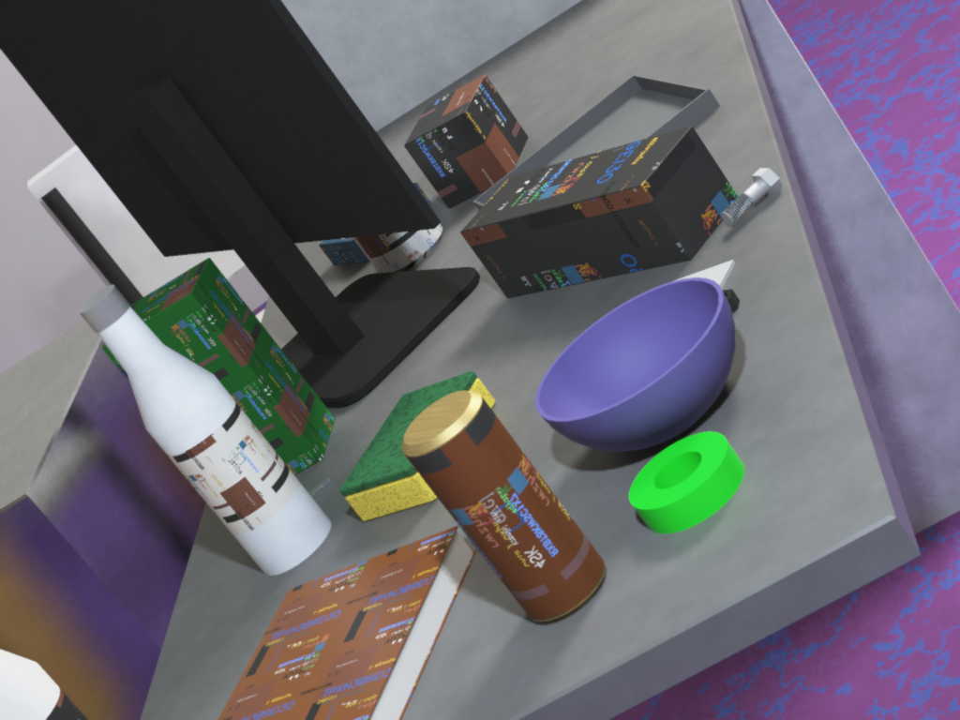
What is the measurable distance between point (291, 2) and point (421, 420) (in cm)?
120.4

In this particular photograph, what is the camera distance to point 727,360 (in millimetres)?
1201

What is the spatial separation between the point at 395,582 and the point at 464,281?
18.22 inches

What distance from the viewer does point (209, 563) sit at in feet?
4.965

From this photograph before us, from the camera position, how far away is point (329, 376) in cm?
166.4

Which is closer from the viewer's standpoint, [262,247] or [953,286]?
[262,247]

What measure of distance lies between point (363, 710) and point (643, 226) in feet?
1.515

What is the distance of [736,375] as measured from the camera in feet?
4.079

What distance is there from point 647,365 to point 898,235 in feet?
3.623

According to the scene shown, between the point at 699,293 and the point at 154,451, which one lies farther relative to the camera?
the point at 154,451

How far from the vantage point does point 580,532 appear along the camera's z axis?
44.42 inches

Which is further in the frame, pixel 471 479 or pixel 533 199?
pixel 533 199

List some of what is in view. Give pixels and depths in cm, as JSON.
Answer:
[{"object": "box", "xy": [466, 142], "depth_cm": 183.5}]

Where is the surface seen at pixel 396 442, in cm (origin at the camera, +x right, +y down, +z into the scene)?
(-5.8, 5.7, 140.1)

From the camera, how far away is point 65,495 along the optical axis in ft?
9.446

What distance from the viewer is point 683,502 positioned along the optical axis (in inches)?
43.99

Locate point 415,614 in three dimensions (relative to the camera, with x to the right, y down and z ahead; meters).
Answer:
(-0.038, 0.150, 1.188)

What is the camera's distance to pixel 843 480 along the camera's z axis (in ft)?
3.503
